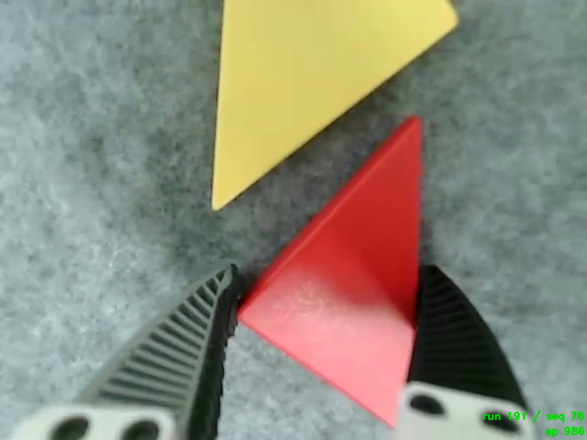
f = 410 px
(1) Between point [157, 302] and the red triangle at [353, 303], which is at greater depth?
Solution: point [157, 302]
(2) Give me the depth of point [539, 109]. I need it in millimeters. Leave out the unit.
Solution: 114
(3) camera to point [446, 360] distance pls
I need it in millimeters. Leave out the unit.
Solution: 86
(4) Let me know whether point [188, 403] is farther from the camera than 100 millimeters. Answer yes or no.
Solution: no
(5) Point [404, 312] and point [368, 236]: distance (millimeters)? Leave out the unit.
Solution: 24
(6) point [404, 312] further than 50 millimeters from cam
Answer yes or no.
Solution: yes
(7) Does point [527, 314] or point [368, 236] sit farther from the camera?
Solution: point [527, 314]
